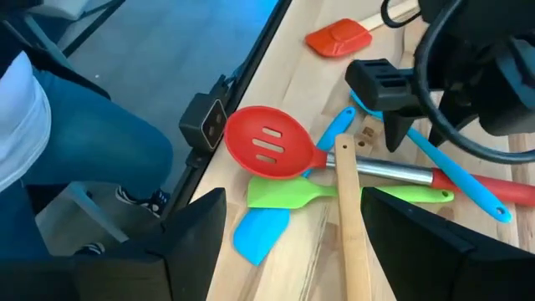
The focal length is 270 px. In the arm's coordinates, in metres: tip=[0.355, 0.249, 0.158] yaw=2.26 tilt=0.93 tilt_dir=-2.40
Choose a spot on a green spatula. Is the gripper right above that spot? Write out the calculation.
Green spatula: at (284, 194)
Spot straight below the gripper: (296, 267)
Offset right in the image ≈ -0.009 m
Offset up in the image ≈ 0.067 m
Image right, in the arm's axes = (cos(yaw), sin(yaw)) = (cos(2.26), sin(2.26)) = (-0.636, 0.772)
Image up, in the arm's axes = (-sin(yaw), cos(yaw)) = (-0.772, -0.636)
Move = offset right * image right + offset up * image up = -0.009 * (-0.636, 0.772) + 0.067 * (-0.772, -0.636) = (-0.046, -0.050) m
Goal = tip + move = (0.355, 0.249) + (-0.046, -0.050) = (0.309, 0.199) m
Distance to move = sqrt((-0.046)^2 + (-0.050)^2) = 0.068 m
Lined up (within 0.02 m)? 0.068 >= 0.02, so no
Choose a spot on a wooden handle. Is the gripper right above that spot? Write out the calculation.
Wooden handle: at (347, 218)
Spot straight below the gripper: (296, 267)
Offset right in the image ≈ 0.049 m
Offset up in the image ≈ 0.039 m
Image right, in the arm's axes = (cos(yaw), sin(yaw)) = (cos(2.26), sin(2.26)) = (-0.636, 0.772)
Image up, in the arm's axes = (-sin(yaw), cos(yaw)) = (-0.772, -0.636)
Move = offset right * image right + offset up * image up = 0.049 * (-0.636, 0.772) + 0.039 * (-0.772, -0.636) = (-0.061, 0.013) m
Goal = tip + move = (0.355, 0.249) + (-0.061, 0.013) = (0.294, 0.262) m
Distance to move = sqrt((-0.061)^2 + 0.013^2) = 0.062 m
Lined up (within 0.02 m)? 0.062 >= 0.02, so no
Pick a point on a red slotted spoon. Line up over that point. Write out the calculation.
Red slotted spoon: at (267, 150)
Spot straight below the gripper: (296, 267)
Offset right in the image ≈ -0.025 m
Offset up in the image ≈ 0.108 m
Image right, in the arm's axes = (cos(yaw), sin(yaw)) = (cos(2.26), sin(2.26)) = (-0.636, 0.772)
Image up, in the arm's axes = (-sin(yaw), cos(yaw)) = (-0.772, -0.636)
Move = offset right * image right + offset up * image up = -0.025 * (-0.636, 0.772) + 0.108 * (-0.772, -0.636) = (-0.067, -0.088) m
Goal = tip + move = (0.355, 0.249) + (-0.067, -0.088) = (0.288, 0.161) m
Distance to move = sqrt((-0.067)^2 + (-0.088)^2) = 0.111 m
Lined up already (within 0.02 m)? 0.111 >= 0.02, so no
